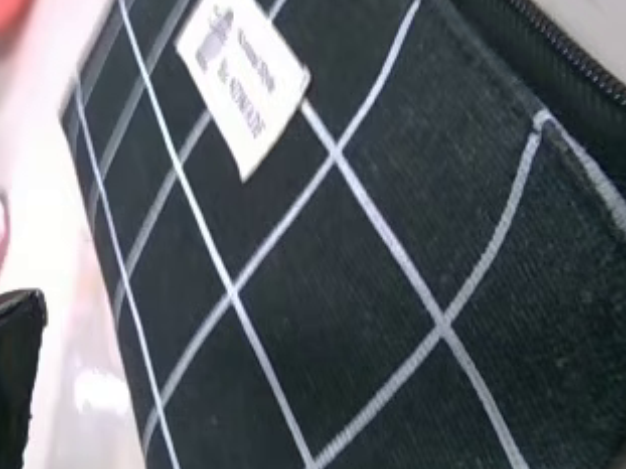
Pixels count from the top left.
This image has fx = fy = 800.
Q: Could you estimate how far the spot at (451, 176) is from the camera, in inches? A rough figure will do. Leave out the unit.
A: 4
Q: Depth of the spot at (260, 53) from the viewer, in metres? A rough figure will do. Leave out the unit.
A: 0.16
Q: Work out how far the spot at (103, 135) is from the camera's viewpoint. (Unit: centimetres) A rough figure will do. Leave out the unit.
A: 22
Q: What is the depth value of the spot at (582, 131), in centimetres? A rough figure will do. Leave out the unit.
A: 9
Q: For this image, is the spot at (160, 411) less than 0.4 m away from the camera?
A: yep
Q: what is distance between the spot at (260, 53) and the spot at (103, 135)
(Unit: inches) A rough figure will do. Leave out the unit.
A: 3
